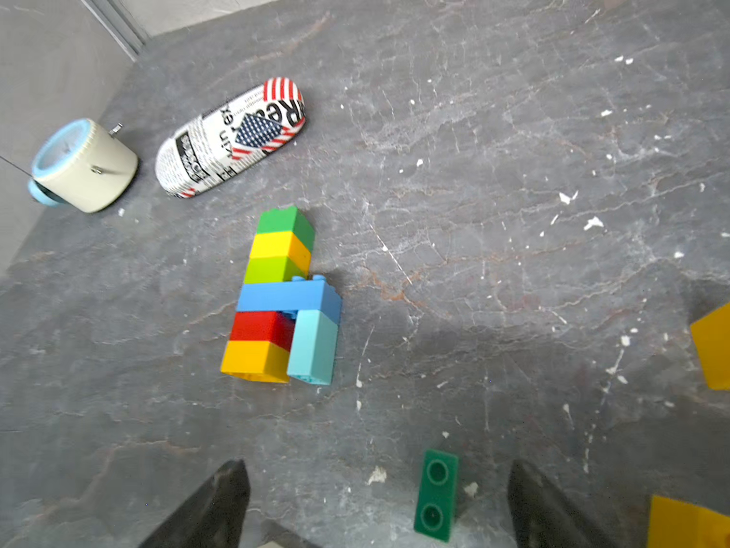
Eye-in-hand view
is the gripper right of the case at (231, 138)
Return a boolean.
true
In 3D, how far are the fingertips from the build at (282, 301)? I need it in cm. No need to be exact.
14
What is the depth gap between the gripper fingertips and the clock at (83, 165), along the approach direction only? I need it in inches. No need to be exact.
11
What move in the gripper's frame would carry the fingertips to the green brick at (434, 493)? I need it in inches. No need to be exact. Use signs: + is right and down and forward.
[+1, +2, +1]
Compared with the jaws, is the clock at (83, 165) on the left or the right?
left
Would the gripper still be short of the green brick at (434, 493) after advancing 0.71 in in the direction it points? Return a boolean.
true
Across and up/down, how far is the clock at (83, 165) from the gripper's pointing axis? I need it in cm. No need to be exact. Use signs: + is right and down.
[-30, -5]
